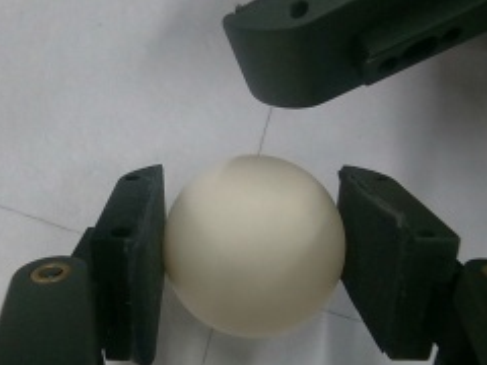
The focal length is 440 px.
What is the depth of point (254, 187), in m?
0.079
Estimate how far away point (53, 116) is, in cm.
12.6
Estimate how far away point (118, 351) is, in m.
0.080
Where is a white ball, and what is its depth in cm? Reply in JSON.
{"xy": [254, 236], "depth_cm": 7.6}
